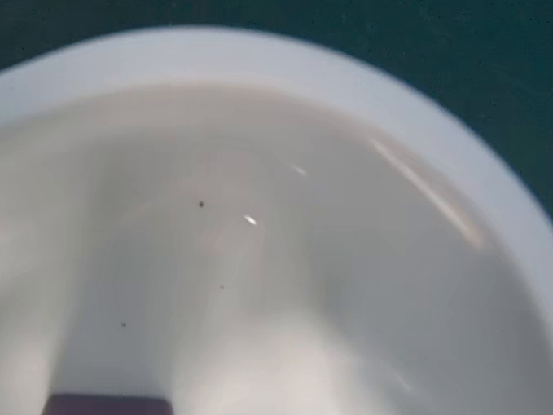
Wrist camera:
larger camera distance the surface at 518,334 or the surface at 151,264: surface at 151,264
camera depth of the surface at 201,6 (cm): 12.5
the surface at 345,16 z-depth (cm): 13.4
